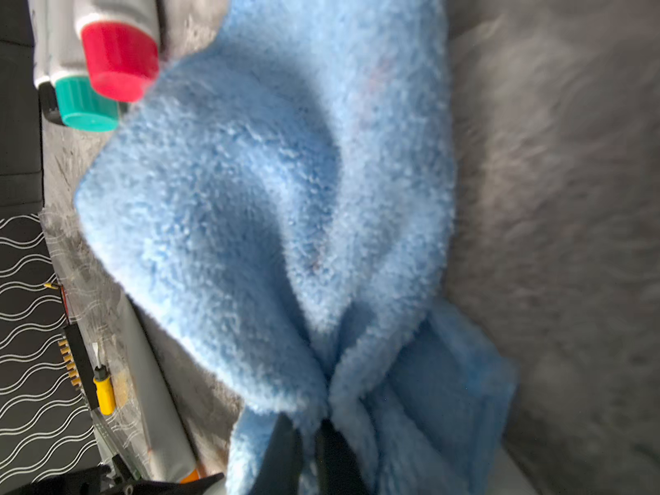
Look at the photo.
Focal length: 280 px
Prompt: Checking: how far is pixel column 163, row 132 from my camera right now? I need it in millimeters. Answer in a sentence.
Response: Pixel column 163, row 132 lies at roughly 60 millimeters from the camera.

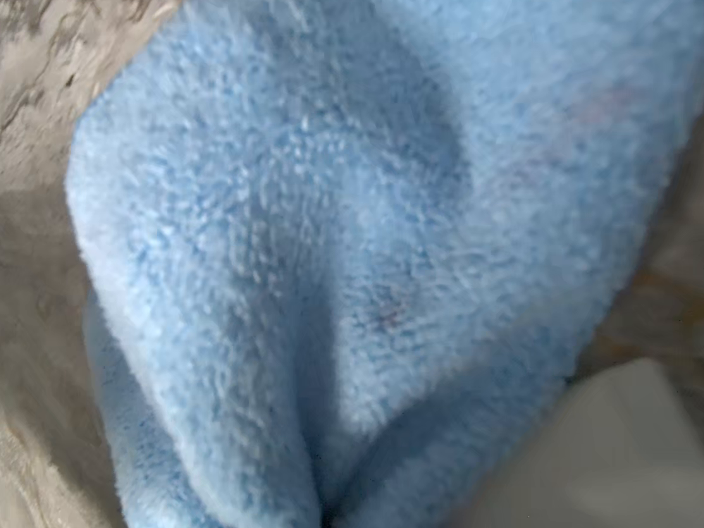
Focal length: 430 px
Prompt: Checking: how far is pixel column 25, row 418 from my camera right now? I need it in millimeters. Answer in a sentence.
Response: Pixel column 25, row 418 lies at roughly 213 millimeters from the camera.

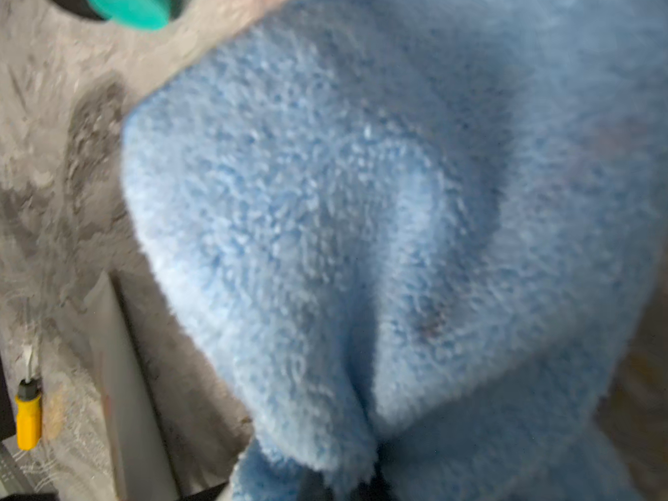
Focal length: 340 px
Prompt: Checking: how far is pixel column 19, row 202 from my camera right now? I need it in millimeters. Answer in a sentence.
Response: Pixel column 19, row 202 lies at roughly 318 millimeters from the camera.

